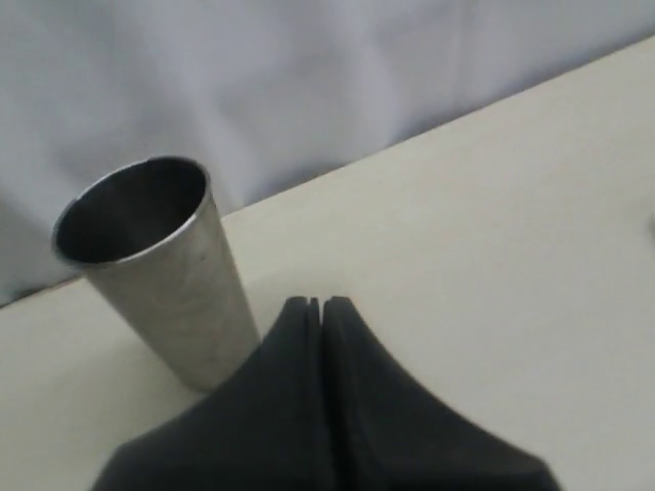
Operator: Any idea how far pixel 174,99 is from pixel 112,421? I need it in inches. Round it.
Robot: About 10 inches.
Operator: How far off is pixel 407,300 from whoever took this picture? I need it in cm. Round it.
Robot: About 37 centimetres.
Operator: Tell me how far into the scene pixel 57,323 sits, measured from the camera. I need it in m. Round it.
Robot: About 0.45 metres.
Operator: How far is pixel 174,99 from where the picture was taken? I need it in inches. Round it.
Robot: About 17 inches.
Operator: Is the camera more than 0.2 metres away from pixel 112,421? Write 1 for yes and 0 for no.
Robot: 1
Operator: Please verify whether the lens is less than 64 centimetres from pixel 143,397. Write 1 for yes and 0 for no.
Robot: 1
